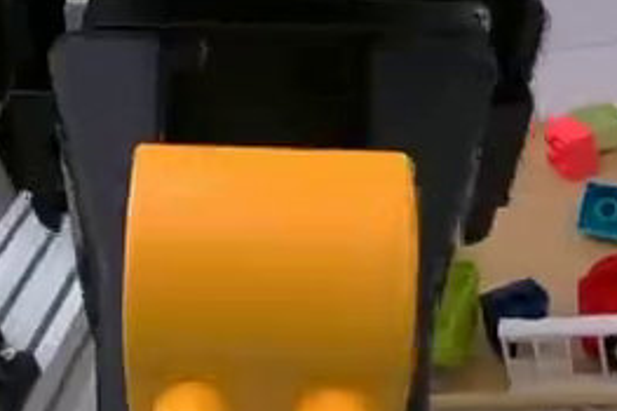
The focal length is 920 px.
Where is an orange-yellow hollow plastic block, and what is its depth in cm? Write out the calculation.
Position in the image: (268, 257)
Endpoints: (124, 340), (412, 350)
Size in the image = sqrt((412 - 124)^2 + (350 - 340)^2) = 288 px
Real size ≈ 3.1 cm
Depth = focal length * real size / size in the image = 920 * 3.1 / 288 = 9.9 cm
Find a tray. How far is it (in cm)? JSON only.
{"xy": [538, 245], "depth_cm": 57.2}
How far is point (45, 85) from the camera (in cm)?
18.4
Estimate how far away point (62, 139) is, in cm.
14.7
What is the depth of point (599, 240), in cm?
55.9
